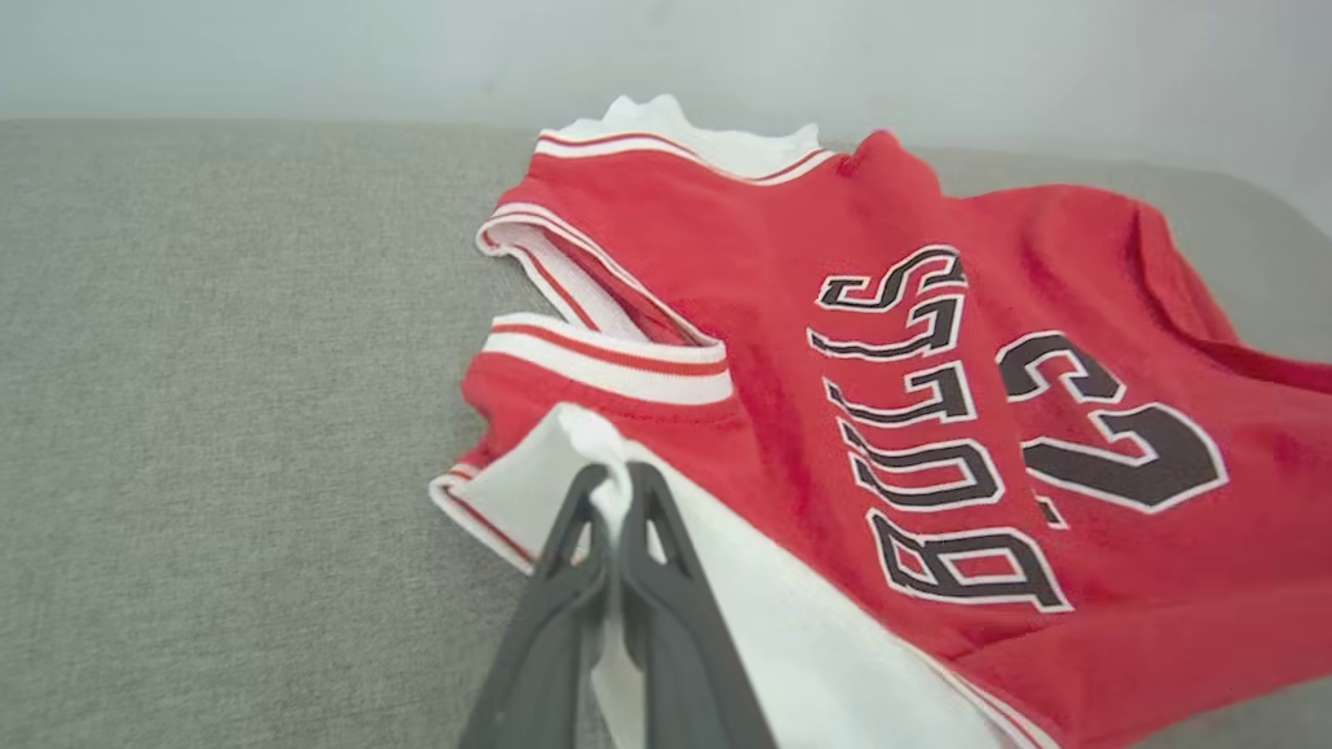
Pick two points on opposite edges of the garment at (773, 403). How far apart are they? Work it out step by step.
Actual size ≈ 27.4 cm
Opposite edges: (488, 219), (1232, 701)
Size in pixels = √((1232 - 488)² + (701 - 219)²) = 886 px
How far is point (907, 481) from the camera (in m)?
0.205
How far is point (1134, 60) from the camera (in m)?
0.543
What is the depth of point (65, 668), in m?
0.145
